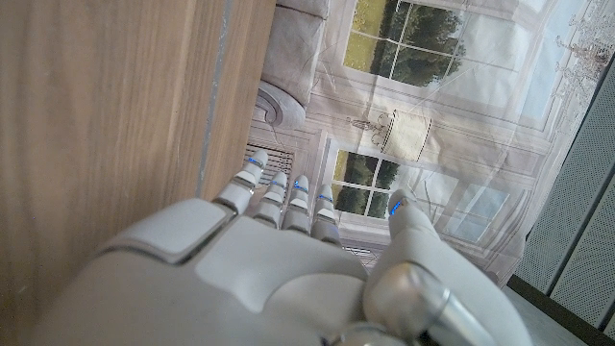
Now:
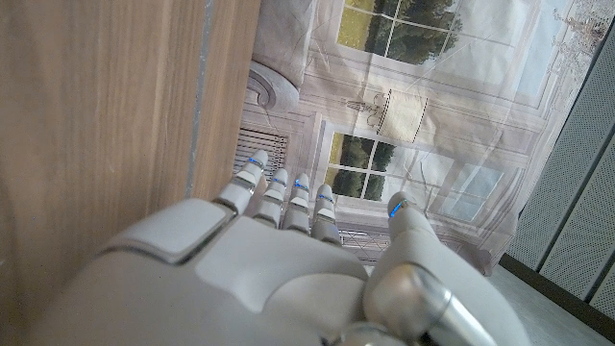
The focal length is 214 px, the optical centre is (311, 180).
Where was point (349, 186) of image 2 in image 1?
[352, 203]
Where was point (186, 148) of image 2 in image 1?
[196, 167]
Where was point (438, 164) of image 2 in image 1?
[443, 184]
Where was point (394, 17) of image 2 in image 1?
[399, 42]
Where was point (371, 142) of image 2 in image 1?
[375, 160]
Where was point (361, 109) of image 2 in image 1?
[366, 127]
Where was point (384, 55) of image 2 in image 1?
[389, 77]
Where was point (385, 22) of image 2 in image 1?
[390, 46]
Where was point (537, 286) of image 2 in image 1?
[548, 312]
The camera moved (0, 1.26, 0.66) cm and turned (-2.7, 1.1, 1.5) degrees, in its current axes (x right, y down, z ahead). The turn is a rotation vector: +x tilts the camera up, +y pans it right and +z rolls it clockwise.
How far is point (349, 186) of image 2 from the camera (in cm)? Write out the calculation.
Match in image 1: (352, 203)
Lens distortion: small
Corrected for the turn = (352, 203) rotated by (2.7, -1.1, -1.5) degrees = (348, 192)
Parallax in y = 192 − 186 = 6 px, too small to triangulate
Depth ≈ 63.0 cm
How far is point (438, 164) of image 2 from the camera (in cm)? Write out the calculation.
Match in image 1: (443, 184)
Lens distortion: small
Corrected for the turn = (443, 184) rotated by (2.7, -1.1, -1.5) degrees = (437, 171)
Parallax in y = 171 − 164 = 7 px, too small to triangulate
Depth ≈ 62.4 cm
